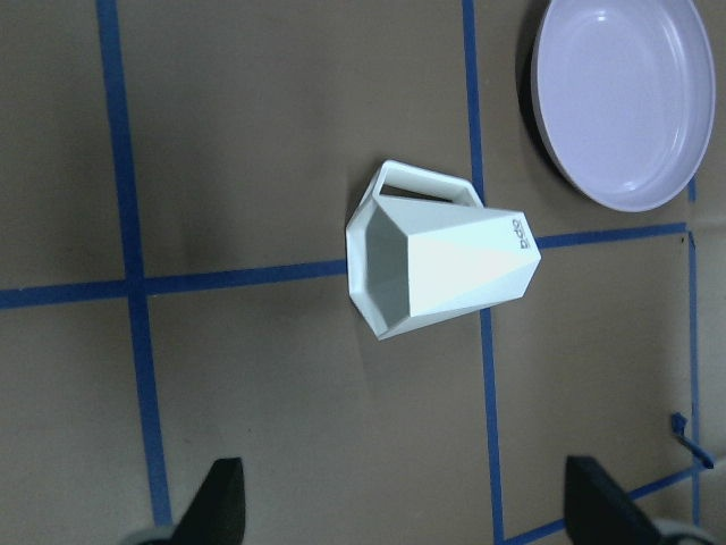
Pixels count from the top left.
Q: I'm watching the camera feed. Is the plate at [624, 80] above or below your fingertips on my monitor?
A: above
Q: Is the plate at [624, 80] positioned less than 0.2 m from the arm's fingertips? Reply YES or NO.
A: NO
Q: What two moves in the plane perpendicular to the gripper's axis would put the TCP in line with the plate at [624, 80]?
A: right by 0.204 m, up by 0.189 m
